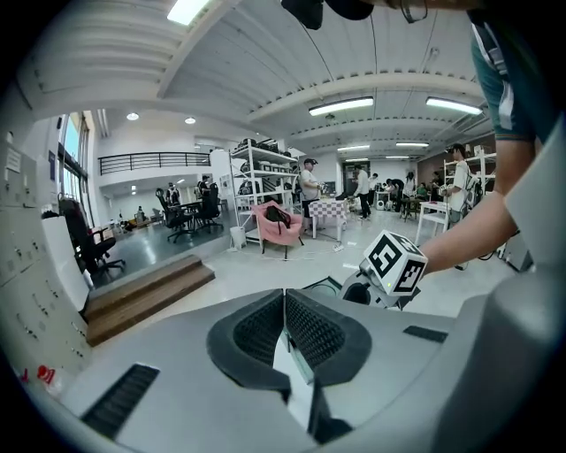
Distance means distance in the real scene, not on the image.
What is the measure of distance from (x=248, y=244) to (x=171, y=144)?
9364 mm

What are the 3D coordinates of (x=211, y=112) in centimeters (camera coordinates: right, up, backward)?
(-182.6, 278.1, -259.8)

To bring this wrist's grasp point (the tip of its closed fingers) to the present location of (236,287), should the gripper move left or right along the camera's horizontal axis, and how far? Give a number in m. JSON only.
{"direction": "left", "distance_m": 0.782}

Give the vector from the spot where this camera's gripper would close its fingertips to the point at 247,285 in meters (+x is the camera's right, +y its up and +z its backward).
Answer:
(-0.610, -0.995, -1.941)

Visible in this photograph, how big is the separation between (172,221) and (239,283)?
276.9 cm

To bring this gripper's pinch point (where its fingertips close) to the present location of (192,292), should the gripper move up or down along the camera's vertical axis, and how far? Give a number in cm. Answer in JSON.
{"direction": "down", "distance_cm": 110.4}

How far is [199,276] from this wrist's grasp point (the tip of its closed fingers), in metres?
2.587

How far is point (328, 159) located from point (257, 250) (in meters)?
6.610

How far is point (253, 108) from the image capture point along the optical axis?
3232 mm

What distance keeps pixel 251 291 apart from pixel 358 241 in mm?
3008

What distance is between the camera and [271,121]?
13.258 ft

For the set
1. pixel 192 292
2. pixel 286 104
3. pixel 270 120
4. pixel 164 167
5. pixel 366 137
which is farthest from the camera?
pixel 164 167

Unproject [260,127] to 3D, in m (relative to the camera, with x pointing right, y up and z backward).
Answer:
(-0.799, 3.247, -4.029)

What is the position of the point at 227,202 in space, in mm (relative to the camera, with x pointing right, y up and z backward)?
(-3803, 1351, -8670)

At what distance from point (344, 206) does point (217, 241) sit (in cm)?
348.0

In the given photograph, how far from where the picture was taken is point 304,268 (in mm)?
2454

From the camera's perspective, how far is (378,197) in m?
6.922

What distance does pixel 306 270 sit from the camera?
2389mm

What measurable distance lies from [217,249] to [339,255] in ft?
9.669

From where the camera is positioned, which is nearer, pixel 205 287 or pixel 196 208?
pixel 205 287

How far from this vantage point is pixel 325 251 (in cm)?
299.9

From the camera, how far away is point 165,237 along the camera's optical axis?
3.520m

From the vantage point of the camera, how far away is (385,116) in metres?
3.370

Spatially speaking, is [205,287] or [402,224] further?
[402,224]

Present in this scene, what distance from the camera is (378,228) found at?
4.148 m

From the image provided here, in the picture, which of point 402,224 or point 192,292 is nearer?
point 192,292

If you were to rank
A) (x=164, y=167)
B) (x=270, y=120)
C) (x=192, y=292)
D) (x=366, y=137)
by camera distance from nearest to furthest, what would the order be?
(x=192, y=292) → (x=270, y=120) → (x=366, y=137) → (x=164, y=167)
